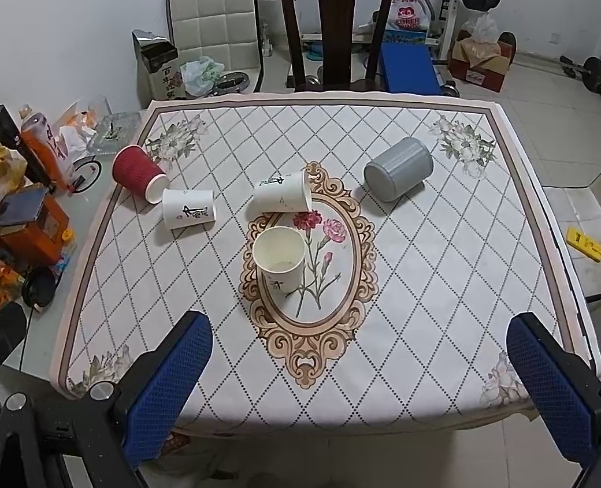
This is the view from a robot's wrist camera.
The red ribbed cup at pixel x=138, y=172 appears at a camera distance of 62.0 centimeters.
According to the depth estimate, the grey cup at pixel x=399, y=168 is 56.8 centimeters from the camera.
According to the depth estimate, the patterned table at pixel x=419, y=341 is 48.6 centimeters from the camera.
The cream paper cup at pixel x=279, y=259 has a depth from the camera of 49.4 centimeters.
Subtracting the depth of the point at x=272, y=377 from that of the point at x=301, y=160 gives 21.2 centimeters.
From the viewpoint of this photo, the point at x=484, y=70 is 186.2 centimeters away.
